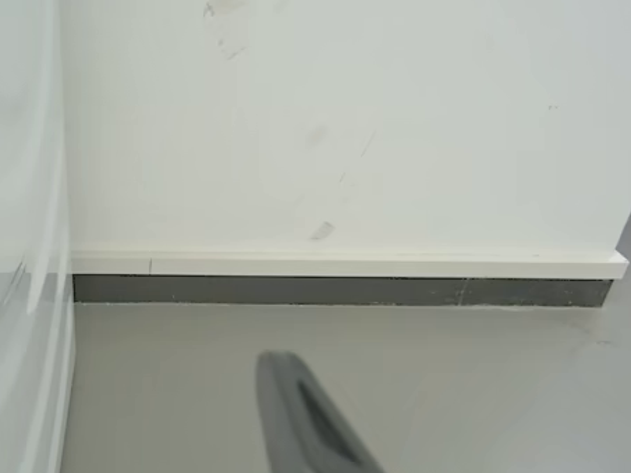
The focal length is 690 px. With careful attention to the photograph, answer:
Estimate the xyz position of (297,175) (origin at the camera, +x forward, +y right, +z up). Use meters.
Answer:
(0.844, -0.024, 0.071)

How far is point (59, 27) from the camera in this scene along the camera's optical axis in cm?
68.1

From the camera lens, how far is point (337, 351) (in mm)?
862

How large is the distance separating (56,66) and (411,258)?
0.50 meters

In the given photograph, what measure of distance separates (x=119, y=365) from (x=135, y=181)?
0.721ft

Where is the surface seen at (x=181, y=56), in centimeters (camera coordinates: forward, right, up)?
(75.6, -14.3, 19.4)

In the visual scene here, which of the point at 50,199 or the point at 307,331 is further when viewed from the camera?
the point at 307,331

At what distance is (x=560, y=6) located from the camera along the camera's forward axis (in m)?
0.83

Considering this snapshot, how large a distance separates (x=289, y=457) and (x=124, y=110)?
0.73 meters

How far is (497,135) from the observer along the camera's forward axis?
879mm

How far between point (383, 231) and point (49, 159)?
461 millimetres

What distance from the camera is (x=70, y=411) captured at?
0.69m

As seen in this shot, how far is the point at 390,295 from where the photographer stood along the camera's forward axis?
946 mm

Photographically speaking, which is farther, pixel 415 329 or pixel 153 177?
pixel 415 329

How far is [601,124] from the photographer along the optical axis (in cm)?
90.7

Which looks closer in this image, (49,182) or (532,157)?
(49,182)

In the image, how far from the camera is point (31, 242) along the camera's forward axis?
0.44 meters

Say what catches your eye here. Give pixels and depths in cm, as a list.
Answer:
- white wall (339, 47): 79.2 cm
